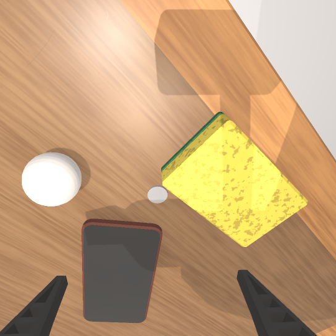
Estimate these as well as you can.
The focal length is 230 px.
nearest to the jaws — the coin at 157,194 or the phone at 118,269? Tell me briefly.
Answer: The closer one is the coin.
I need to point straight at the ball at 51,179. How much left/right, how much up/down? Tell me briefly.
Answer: I'd say 2.6 inches to the left and 1.3 inches up.
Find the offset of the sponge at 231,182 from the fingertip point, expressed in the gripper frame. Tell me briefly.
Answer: Head 2.3 inches to the right, 0.8 inches up and 2.4 inches forward.
